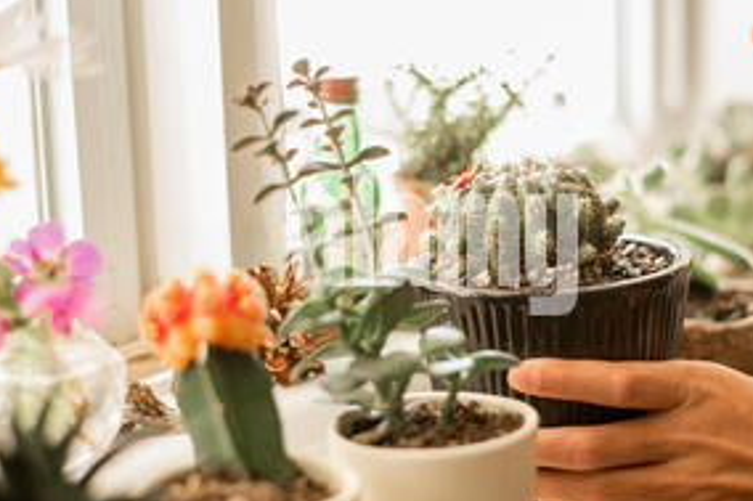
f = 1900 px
The straight-line distance between point x=120, y=54 and the potted succulent plant located at x=234, y=486 is 385 millimetres.
Measured point to point, the black plastic pot located at x=576, y=332 and point x=221, y=239 are 261 millimetres apart.
Between the potted succulent plant located at x=234, y=486 and the black plastic pot located at x=576, y=332, the more distant from the lens is the black plastic pot.
The distance between the lens and point x=120, y=54 is 1111 millimetres.
